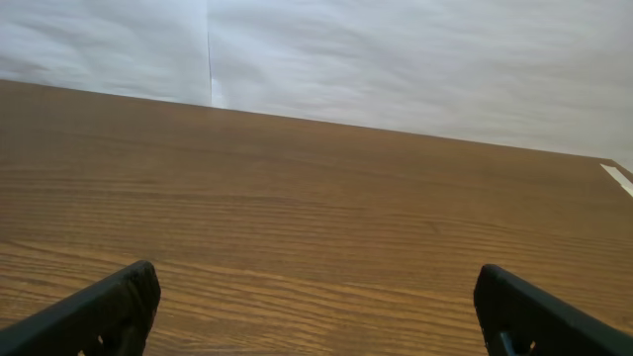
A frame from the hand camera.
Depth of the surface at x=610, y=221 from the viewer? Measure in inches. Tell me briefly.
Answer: 18.0 inches.
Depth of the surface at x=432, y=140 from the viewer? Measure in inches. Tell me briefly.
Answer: 24.3 inches.
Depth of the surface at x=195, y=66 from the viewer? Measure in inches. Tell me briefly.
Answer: 23.5 inches.
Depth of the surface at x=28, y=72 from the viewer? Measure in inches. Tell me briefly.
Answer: 24.7 inches.
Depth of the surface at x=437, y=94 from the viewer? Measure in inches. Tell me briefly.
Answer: 23.3 inches.
